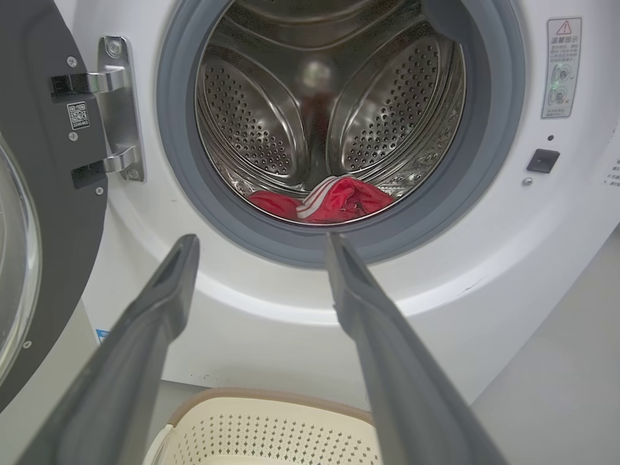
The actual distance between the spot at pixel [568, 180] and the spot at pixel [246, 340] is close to 42 centimetres.
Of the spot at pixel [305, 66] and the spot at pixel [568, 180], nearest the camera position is the spot at pixel [568, 180].
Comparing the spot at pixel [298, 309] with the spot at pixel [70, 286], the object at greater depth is the spot at pixel [298, 309].
